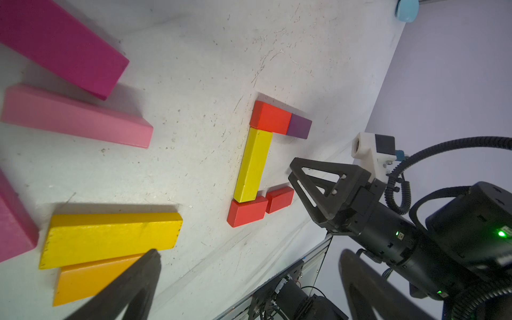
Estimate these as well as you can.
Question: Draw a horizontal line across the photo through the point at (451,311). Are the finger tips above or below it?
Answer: above

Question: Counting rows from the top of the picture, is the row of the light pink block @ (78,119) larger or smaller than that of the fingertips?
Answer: smaller

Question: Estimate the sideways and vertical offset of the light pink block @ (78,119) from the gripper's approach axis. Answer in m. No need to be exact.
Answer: left by 0.09 / up by 0.06

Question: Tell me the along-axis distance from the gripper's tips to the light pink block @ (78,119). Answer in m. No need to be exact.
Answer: 0.03

